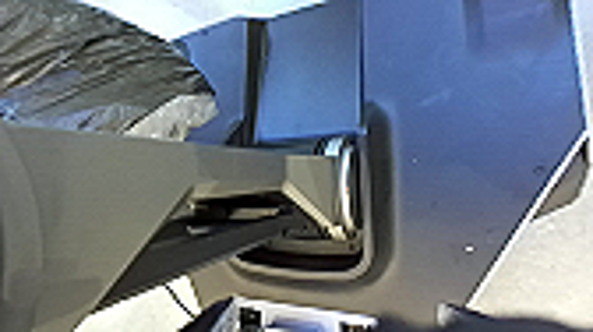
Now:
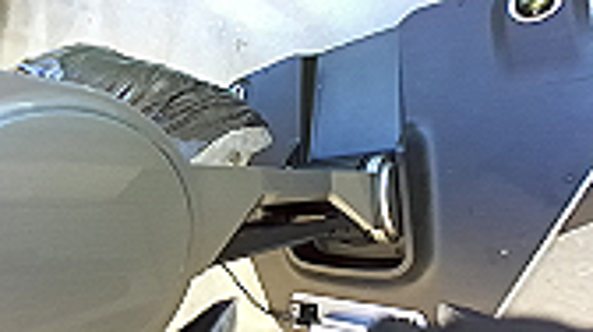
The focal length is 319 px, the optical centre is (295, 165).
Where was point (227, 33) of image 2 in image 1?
out of view
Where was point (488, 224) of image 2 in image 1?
[453, 218]
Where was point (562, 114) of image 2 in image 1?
[533, 99]
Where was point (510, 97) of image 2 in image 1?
[479, 78]
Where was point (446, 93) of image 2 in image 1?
[411, 71]
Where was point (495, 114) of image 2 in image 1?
[463, 97]
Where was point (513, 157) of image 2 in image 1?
[481, 144]
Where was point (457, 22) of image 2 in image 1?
out of view
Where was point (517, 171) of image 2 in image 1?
[484, 160]
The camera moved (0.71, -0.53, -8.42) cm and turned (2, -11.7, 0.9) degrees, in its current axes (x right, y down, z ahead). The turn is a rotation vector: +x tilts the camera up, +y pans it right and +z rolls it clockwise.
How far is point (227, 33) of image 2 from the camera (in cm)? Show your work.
Same point in image 1: out of view, so can't triangulate
Depth by eye ≈ 110.8 cm
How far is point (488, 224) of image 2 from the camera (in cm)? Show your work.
Same point in image 1: (453, 218)
Lens distortion: small
Without the rotation = (453, 218) rotated by (-2, 11.7, -0.9) degrees = (547, 234)
Shift in x = 547 − 488 = 59 px
Pixels from centre = 547 − 295 = 252 px
Depth = (focal length × move right − pixels from centre × move ahead) / shift = (319 × 0.71 − 252 × (-8.42)) / 59 = (226.49 − (-2121.84)) / 59 = 2348.33 / 59 = 39.8 cm
